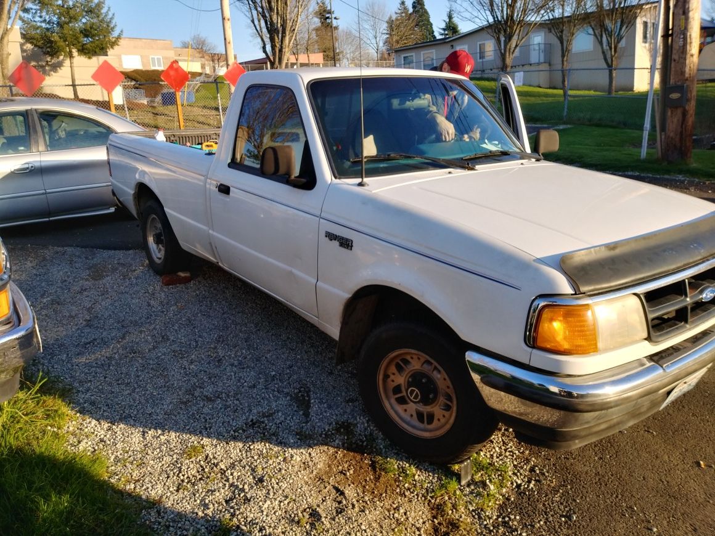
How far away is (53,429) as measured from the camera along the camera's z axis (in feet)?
11.2

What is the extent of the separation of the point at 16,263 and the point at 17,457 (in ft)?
13.6

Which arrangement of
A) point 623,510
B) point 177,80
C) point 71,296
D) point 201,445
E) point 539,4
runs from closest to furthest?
point 623,510
point 201,445
point 71,296
point 177,80
point 539,4

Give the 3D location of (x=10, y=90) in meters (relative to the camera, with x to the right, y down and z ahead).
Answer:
(-9.76, -4.99, 16.81)

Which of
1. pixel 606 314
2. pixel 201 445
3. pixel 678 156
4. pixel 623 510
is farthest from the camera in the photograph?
pixel 678 156

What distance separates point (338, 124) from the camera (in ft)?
12.0

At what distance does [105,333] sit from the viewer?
187 inches

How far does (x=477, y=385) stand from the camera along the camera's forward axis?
2564 millimetres

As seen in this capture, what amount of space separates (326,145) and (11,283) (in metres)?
2.02

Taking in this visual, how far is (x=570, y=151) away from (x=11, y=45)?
2843 centimetres

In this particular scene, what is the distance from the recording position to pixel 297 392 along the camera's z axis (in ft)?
12.6

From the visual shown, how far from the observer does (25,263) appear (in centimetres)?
654

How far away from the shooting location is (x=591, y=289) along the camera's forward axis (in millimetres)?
2318

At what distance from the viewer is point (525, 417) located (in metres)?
2.47

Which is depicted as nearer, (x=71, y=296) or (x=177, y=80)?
(x=71, y=296)

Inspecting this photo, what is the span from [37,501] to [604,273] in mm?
2696

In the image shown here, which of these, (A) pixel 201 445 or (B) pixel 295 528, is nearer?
(B) pixel 295 528

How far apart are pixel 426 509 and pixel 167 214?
3.66 m

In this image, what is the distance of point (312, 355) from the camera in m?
4.36

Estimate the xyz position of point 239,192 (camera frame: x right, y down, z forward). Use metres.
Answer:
(-0.82, -0.52, 4.12)

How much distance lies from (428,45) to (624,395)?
44713 mm

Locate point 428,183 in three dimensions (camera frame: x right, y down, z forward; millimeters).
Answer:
(389, -463, 3291)

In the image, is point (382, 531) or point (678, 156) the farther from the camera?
point (678, 156)
